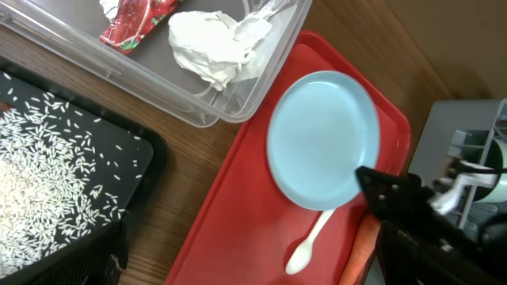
Measuring sideways from the red wrapper located at <141, 13>, which edge of the frame, right or left, could a ruler reach only in the longest distance? right
If the next step is grabbing the red wrapper located at <141, 13>, which way, left or right in the camera image, should the gripper head? left
